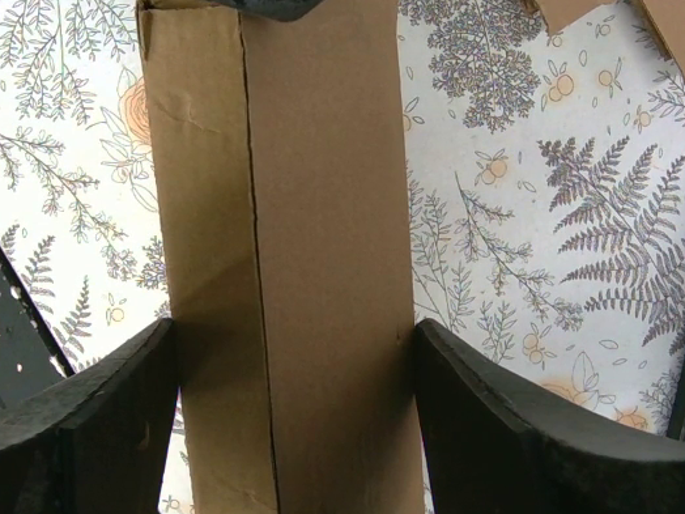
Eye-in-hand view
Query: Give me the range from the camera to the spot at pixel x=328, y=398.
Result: 11.4 cm
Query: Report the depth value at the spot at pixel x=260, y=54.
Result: 10.4 cm
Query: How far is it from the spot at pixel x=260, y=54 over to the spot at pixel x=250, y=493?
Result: 8.4 cm
